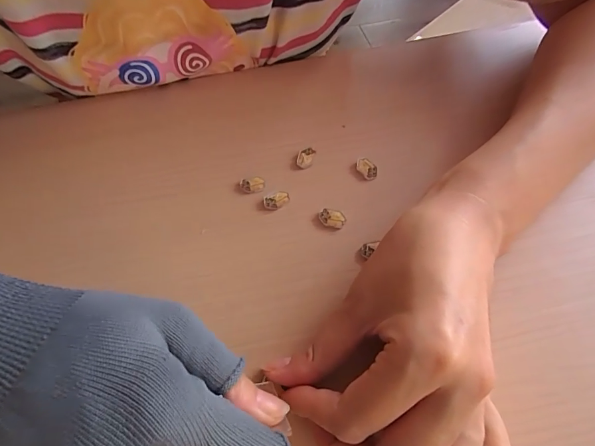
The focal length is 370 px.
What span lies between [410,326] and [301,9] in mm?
227

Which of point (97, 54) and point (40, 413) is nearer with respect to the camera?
point (40, 413)

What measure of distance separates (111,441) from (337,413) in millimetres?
78

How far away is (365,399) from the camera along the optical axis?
13.7 centimetres

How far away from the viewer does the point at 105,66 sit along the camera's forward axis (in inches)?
10.05

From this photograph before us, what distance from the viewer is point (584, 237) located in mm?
218

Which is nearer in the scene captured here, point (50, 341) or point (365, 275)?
point (50, 341)

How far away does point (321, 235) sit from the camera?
8.86 inches

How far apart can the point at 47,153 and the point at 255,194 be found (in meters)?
0.164

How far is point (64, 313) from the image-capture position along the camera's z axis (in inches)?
5.55

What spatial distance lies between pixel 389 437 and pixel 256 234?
12.8 centimetres

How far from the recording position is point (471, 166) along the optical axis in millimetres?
189

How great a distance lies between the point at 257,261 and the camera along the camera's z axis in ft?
0.720

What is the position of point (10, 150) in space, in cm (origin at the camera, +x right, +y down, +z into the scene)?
(-20.6, -5.2, 26.8)

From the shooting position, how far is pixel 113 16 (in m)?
0.225

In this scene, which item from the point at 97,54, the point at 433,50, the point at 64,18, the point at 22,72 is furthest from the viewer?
the point at 433,50

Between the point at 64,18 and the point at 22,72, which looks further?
the point at 22,72

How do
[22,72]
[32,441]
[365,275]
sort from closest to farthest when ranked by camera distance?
[32,441]
[365,275]
[22,72]

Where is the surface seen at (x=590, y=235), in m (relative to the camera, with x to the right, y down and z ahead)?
(0.171, 0.008, 0.219)

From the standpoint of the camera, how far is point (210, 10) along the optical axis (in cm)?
24.5

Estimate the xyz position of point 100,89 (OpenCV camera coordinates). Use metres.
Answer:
(-0.145, -0.099, 0.276)

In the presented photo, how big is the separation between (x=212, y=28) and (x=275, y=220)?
137mm
